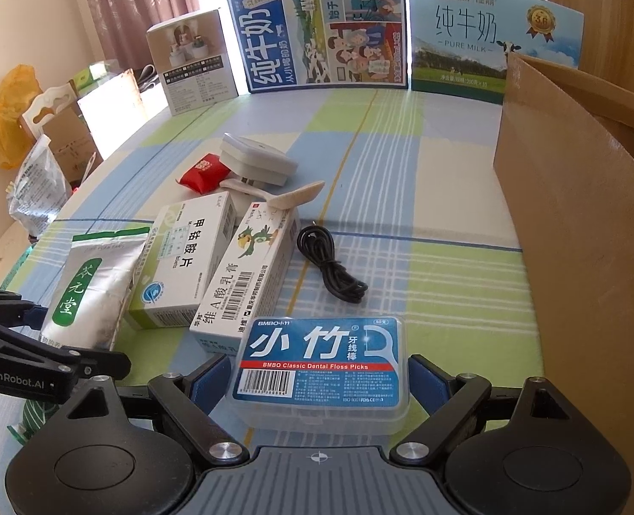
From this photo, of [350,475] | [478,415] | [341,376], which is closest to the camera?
[350,475]

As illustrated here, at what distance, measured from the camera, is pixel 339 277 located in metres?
0.210

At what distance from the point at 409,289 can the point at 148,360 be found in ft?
0.619

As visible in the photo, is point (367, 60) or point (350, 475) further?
point (367, 60)

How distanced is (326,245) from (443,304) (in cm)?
9.2

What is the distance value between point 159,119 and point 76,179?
2.467 feet

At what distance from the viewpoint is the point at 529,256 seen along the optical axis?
0.646 feet

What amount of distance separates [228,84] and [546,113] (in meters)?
0.519

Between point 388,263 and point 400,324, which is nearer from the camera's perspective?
point 400,324

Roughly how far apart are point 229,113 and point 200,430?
51.1 cm

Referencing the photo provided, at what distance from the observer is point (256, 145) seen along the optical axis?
10.90 inches

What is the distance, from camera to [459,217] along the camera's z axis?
0.249 m

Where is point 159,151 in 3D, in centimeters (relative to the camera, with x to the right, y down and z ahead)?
(-23.5, -16.3, 42.1)

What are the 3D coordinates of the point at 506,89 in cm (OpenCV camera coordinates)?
(17.2, -15.8, 22.6)

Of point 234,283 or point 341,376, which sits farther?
point 234,283

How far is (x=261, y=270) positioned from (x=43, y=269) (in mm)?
315

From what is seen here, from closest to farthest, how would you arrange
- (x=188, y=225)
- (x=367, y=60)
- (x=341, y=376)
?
(x=341, y=376) → (x=188, y=225) → (x=367, y=60)

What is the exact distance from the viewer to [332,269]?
0.704 ft

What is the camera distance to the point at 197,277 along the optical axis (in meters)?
0.208

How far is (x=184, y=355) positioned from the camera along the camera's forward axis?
0.194m

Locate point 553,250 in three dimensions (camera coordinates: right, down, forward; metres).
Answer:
(0.144, -0.008, 0.156)

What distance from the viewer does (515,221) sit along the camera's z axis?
0.230m

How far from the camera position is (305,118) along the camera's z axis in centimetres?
41.2
